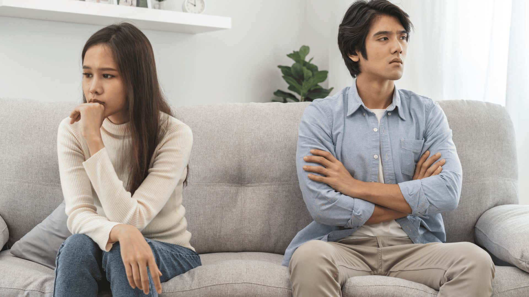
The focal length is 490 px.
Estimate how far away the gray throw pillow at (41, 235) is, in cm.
167.8
